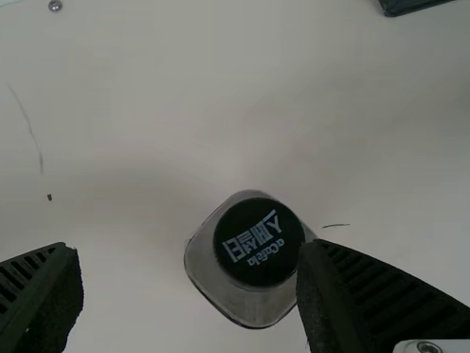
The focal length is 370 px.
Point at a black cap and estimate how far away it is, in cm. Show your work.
Position in the image: (259, 233)
Edge pixels: (245, 284), (270, 199)
Span in the image = √((270 - 245)² + (284 - 199)²) = 89 px
Physical span ≈ 3.7 cm
Depth = focal length · physical span / span in the image = 370 · 3.7 / 89 = 15.4 cm
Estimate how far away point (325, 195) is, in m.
0.33
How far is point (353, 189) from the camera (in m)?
0.33
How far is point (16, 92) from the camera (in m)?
0.36
